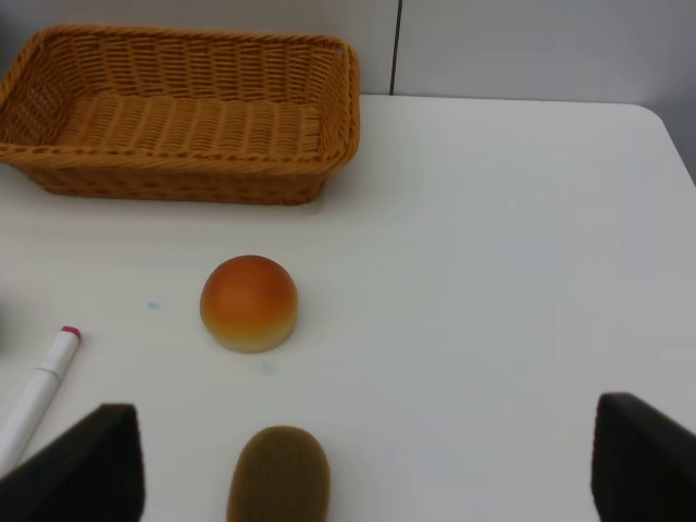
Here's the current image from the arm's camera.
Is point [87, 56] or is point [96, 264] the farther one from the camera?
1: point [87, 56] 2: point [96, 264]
1
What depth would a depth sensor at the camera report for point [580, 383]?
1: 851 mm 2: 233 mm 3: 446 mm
3
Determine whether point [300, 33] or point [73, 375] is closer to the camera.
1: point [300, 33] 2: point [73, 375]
2
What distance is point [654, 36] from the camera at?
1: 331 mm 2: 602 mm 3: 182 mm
2
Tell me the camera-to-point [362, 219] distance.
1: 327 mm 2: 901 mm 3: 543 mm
3
